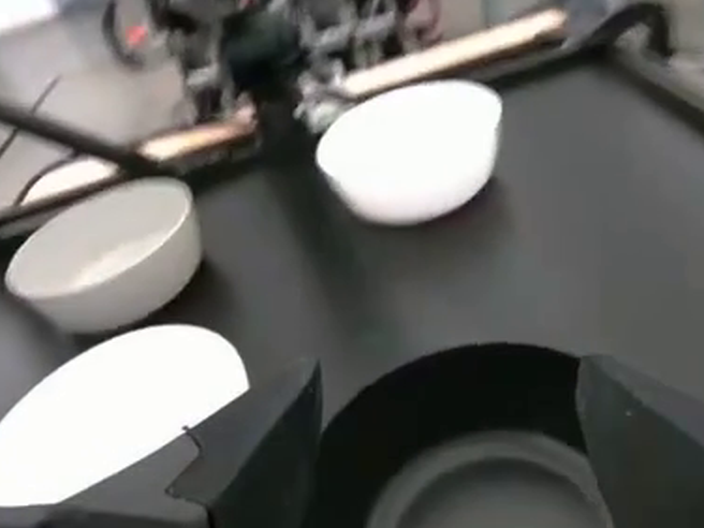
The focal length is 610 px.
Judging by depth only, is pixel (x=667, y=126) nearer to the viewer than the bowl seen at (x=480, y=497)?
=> no
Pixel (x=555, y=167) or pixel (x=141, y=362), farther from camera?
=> pixel (x=555, y=167)
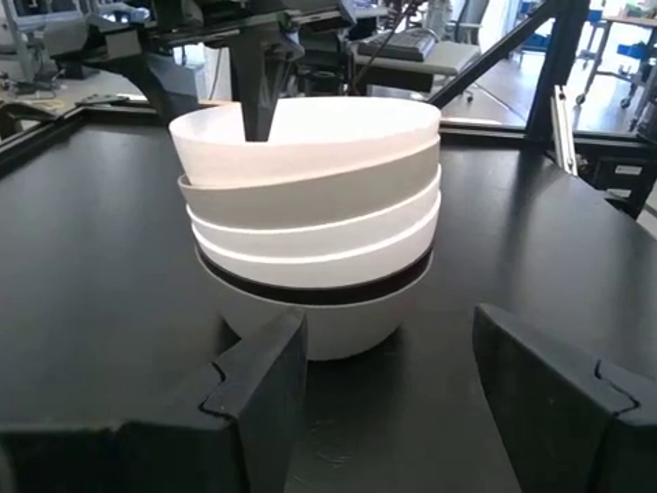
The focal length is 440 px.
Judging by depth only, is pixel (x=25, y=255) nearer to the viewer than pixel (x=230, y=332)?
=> no
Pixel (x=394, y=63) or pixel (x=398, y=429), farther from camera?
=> pixel (x=394, y=63)
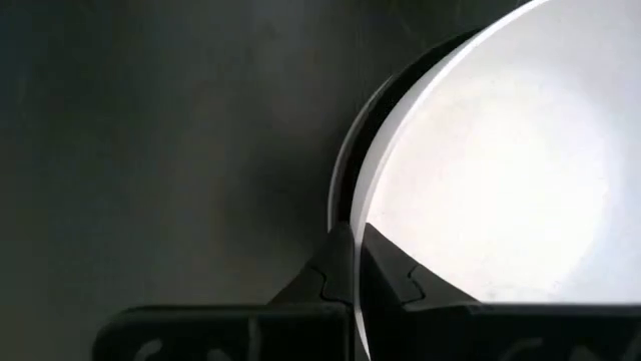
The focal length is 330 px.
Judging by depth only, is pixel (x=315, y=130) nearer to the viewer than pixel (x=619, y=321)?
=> no
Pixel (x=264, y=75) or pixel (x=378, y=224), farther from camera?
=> pixel (x=264, y=75)
